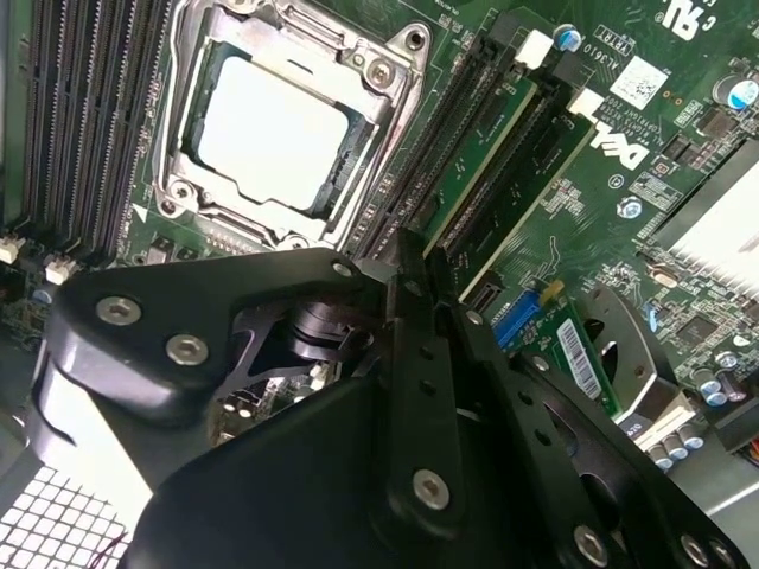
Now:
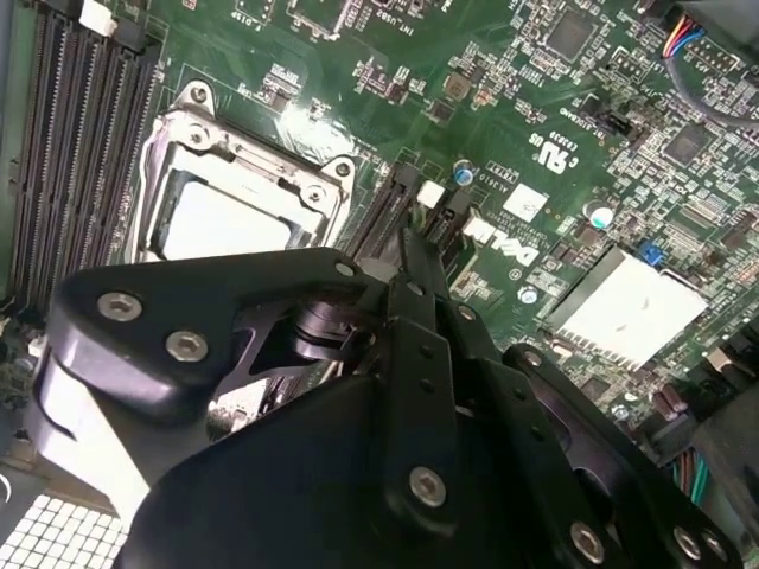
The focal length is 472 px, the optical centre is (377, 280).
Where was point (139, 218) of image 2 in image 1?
[169, 114]
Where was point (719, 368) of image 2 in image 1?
out of view
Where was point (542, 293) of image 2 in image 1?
[647, 205]
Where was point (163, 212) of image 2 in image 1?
[196, 104]
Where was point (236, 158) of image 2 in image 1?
[286, 24]
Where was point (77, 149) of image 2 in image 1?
[96, 22]
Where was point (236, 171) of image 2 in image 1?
[286, 41]
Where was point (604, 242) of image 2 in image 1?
[734, 136]
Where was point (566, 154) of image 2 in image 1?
[700, 12]
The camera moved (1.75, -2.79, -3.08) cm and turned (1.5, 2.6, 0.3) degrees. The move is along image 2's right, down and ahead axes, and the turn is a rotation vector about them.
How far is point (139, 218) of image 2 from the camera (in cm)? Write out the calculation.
In image 1: (169, 114)
Lens distortion: small
Without the rotation = (169, 114) rotated by (-1.5, -2.6, -0.3) degrees = (144, 126)
Disparity in y = 126 - 218 = -92 px
Pixels from centre = 126 - 280 = -154 px
Depth = (focal length * move down - pixels from centre * move ahead) / disparity = (472 * (-2.79) - (-154) * (-3.08)) / (-92) = (-1316.88 - 474.32) / (-92) = -1791.2 / (-92) = 19.5 cm
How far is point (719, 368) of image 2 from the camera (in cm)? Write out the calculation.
In image 1: out of view, so can't triangulate
Estimated depth ~ 20.6 cm
